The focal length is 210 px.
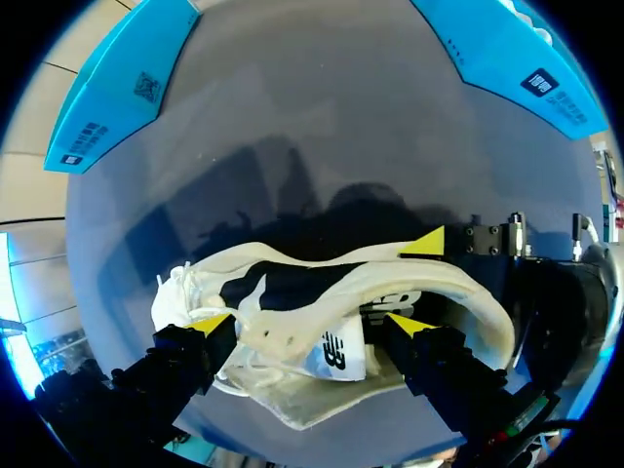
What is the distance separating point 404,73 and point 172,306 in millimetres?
321

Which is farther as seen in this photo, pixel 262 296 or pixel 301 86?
pixel 301 86

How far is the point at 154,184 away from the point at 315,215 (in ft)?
0.689

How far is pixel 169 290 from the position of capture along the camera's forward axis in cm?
14.3

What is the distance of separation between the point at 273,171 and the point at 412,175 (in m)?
0.127

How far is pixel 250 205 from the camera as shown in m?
0.185

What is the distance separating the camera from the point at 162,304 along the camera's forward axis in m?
0.145

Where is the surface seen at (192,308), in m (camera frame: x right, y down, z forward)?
(-0.089, 0.053, 0.131)

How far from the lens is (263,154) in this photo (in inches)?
7.09

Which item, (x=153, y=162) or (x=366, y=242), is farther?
(x=153, y=162)

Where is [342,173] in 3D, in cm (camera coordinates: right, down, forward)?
(2.8, -5.7, 17.2)

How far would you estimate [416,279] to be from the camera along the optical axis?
96mm

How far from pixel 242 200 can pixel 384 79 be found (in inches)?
7.64

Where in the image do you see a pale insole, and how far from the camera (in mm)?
[336, 353], 93 mm

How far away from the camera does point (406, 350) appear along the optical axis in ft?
0.244

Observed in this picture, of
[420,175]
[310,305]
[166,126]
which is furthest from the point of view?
[166,126]

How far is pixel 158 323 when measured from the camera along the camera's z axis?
0.478ft

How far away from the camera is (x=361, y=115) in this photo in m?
0.165
